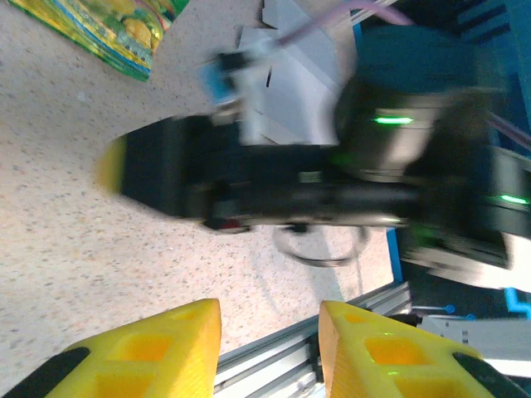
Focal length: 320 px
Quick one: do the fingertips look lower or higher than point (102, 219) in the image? lower
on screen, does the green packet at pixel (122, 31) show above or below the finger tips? above
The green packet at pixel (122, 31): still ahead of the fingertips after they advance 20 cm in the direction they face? yes
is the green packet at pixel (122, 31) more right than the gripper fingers no
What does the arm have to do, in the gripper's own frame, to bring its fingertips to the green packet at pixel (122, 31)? 14.7 cm to the left, then 7.7 cm up, then 28.5 cm forward
